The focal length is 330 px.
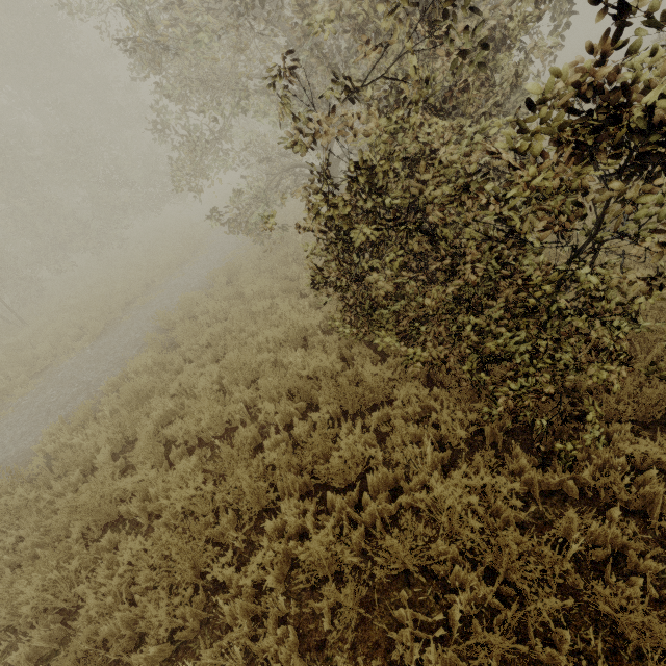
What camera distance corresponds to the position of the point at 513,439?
13.7 ft

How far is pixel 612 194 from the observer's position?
167 centimetres

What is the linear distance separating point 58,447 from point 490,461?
24.5ft

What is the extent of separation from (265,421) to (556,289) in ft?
14.9

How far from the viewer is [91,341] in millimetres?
10719

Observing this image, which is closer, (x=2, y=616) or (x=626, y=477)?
(x=626, y=477)

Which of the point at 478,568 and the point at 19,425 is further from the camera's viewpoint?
the point at 19,425

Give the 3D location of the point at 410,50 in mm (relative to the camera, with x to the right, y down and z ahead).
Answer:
(488, -1780, 2098)

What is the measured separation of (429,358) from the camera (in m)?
3.48

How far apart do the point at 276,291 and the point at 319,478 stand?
19.7 ft

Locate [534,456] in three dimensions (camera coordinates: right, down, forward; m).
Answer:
(2.39, 1.46, 3.95)

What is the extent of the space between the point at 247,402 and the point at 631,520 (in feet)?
17.4

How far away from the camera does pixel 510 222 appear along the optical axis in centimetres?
204

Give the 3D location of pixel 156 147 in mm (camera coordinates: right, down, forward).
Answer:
(-12348, -13004, 23312)

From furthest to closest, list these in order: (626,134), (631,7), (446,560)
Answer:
1. (446,560)
2. (626,134)
3. (631,7)

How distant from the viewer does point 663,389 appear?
359 cm

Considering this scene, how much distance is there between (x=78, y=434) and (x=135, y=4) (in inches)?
282

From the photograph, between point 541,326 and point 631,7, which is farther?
point 541,326

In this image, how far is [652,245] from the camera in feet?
19.9

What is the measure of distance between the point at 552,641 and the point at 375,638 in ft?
4.76

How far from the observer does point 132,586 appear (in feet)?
12.1

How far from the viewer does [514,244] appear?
250 centimetres

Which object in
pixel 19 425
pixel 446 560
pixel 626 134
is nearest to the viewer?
pixel 626 134
